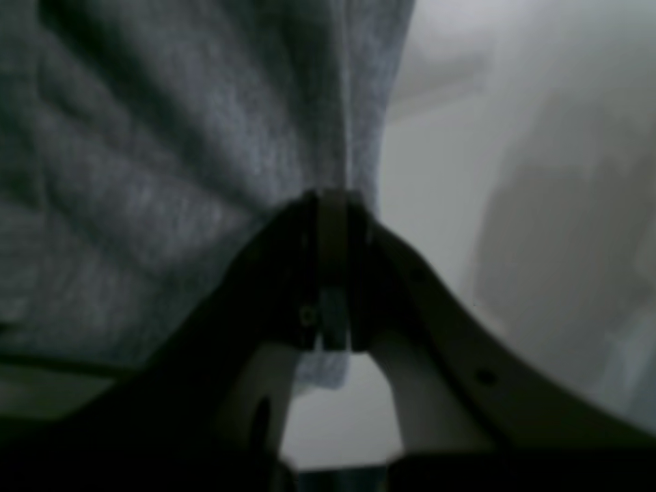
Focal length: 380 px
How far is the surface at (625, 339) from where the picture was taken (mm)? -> 227
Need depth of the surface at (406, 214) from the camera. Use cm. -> 13.1
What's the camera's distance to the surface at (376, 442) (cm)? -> 15.9
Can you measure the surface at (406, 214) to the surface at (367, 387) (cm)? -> 7.0
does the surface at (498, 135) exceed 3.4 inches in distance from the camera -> yes
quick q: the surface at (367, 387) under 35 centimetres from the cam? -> yes
